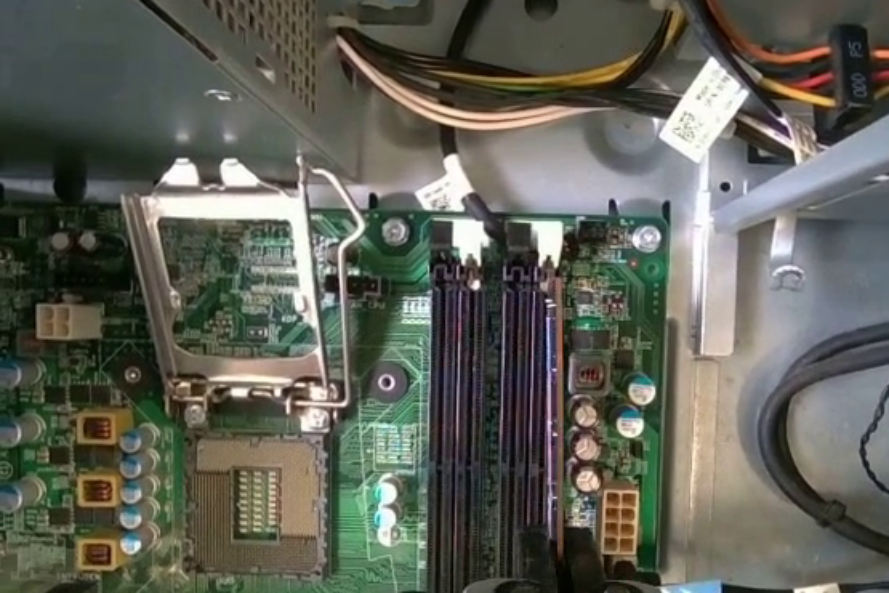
Estimate depth: the ram. 6.8 inches
How much is the width of the open CPU socket? 1.6 inches
What is the distance between the camera and the open CPU socket? 7.3 inches
